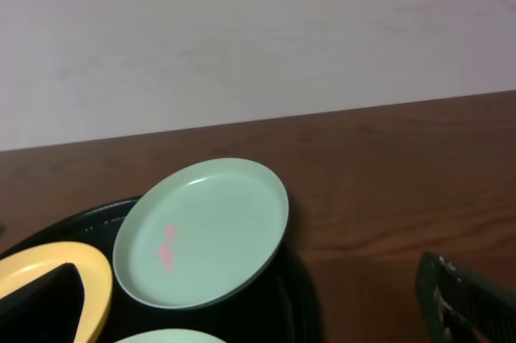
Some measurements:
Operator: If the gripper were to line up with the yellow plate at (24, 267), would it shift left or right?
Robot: Left.
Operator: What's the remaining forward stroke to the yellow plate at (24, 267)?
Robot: About 20.5 cm.
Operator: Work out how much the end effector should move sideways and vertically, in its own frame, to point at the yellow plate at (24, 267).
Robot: 23.1 cm to the left, 17.9 cm down.
